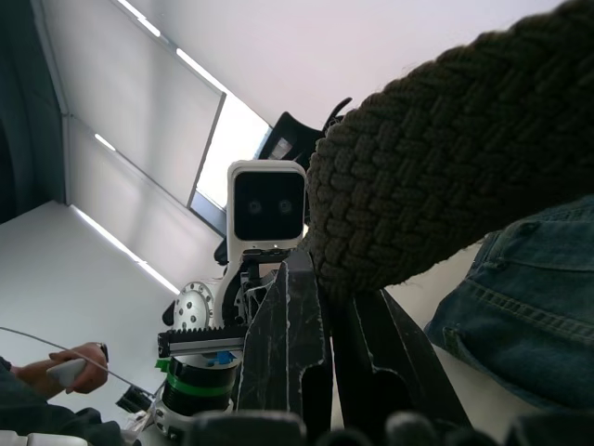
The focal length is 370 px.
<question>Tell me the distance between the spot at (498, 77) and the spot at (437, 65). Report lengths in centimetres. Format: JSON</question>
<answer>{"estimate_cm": 1.1}</answer>
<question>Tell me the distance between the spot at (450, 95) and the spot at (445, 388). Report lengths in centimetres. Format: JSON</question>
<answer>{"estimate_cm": 5.1}</answer>
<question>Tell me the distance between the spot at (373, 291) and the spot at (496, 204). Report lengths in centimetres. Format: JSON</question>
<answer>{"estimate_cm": 2.8}</answer>
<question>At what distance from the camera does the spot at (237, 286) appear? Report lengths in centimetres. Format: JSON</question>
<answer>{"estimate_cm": 19.7}</answer>
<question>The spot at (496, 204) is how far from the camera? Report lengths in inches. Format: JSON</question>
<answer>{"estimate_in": 2.6}</answer>
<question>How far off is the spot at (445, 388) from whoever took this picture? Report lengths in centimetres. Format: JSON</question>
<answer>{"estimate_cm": 6.0}</answer>
